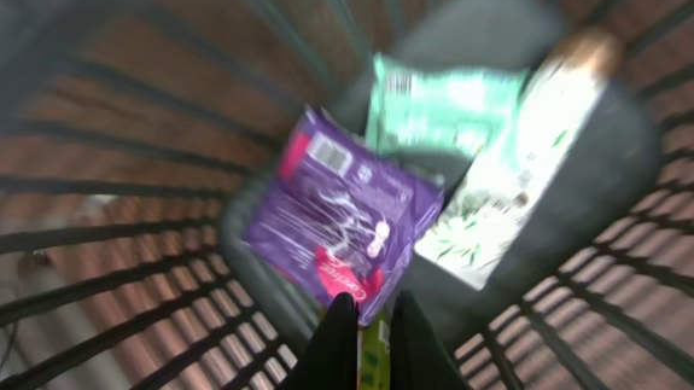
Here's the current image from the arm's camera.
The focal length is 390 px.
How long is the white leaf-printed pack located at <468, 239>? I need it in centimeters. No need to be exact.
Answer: 22 cm.
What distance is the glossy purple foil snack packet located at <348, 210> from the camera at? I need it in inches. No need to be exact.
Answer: 12 in.
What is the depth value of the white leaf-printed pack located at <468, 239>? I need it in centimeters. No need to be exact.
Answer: 31 cm.
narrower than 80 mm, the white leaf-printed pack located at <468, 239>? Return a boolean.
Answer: True
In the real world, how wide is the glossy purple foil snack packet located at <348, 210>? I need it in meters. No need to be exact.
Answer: 0.12 m.
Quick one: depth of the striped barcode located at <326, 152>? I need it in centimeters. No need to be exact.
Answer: 30 cm.
